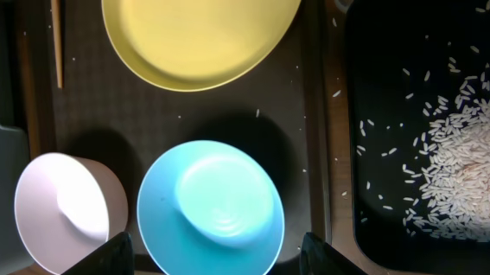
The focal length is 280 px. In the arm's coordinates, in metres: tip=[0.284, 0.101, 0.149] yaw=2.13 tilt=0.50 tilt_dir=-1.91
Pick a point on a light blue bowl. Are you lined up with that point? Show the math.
Light blue bowl: at (211, 208)
Spot straight below the gripper: (269, 191)
Error right in the image ≈ -0.056 m
Error up in the image ≈ -0.024 m
Image right, in the arm's axes = (cos(yaw), sin(yaw)) = (cos(2.13), sin(2.13)) = (-0.531, 0.848)
Image up, in the arm's axes = (-sin(yaw), cos(yaw)) = (-0.848, -0.531)
Move = error right × image right + error up × image up = -0.056 × (-0.531, 0.848) + (-0.024) × (-0.848, -0.531) = (0.050, -0.035) m
Goal = tip + move = (0.284, 0.101) + (0.050, -0.035) = (0.334, 0.066) m
Length of the move = √(0.050² + (-0.035)²) = 0.061 m
Lined up (within 0.02 m)? 0.061 ≥ 0.02, so no
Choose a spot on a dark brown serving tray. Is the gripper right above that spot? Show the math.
Dark brown serving tray: at (124, 119)
Spot straight below the gripper: (269, 191)
Error right in the image ≈ -0.150 m
Error up in the image ≈ 0.061 m
Image right, in the arm's axes = (cos(yaw), sin(yaw)) = (cos(2.13), sin(2.13)) = (-0.531, 0.848)
Image up, in the arm's axes = (-sin(yaw), cos(yaw)) = (-0.848, -0.531)
Move = error right × image right + error up × image up = -0.150 × (-0.531, 0.848) + 0.061 × (-0.848, -0.531) = (0.028, -0.160) m
Goal = tip + move = (0.284, 0.101) + (0.028, -0.160) = (0.312, -0.059) m
Length of the move = √(0.028² + (-0.160)²) = 0.162 m
Lined up (within 0.02 m)? 0.162 ≥ 0.02, so no
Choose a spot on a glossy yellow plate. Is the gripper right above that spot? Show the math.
Glossy yellow plate: at (190, 43)
Spot straight below the gripper: (269, 191)
Error right in the image ≈ -0.075 m
Error up in the image ≈ 0.129 m
Image right, in the arm's axes = (cos(yaw), sin(yaw)) = (cos(2.13), sin(2.13)) = (-0.531, 0.848)
Image up, in the arm's axes = (-sin(yaw), cos(yaw)) = (-0.848, -0.531)
Move = error right × image right + error up × image up = -0.075 × (-0.531, 0.848) + 0.129 × (-0.848, -0.531) = (-0.070, -0.132) m
Goal = tip + move = (0.284, 0.101) + (-0.070, -0.132) = (0.214, -0.031) m
Length of the move = √((-0.070)² + (-0.132)²) = 0.149 m
Lined up (within 0.02 m)? 0.149 ≥ 0.02, so no
